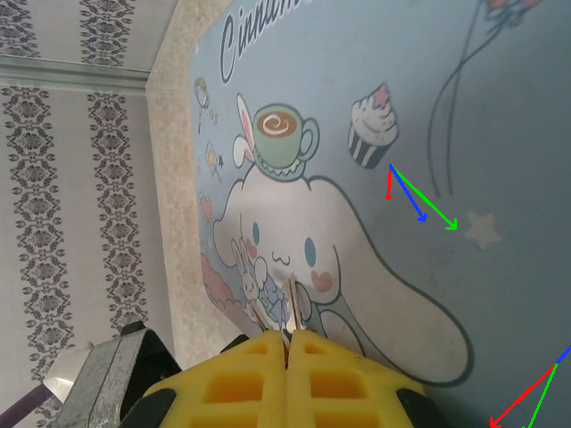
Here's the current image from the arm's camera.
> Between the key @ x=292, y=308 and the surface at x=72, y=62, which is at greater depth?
The surface at x=72, y=62
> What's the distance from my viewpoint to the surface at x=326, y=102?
9.0cm
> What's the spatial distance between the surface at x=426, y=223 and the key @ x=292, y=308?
5.5cm
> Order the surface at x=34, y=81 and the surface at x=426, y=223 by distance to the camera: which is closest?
The surface at x=426, y=223
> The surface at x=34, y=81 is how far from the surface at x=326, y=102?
74.8cm
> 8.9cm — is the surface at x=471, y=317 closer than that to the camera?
Yep
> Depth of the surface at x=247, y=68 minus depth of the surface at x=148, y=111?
-55.0cm
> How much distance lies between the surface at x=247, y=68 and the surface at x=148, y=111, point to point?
62.4cm
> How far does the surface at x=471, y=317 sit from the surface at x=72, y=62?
78.3cm
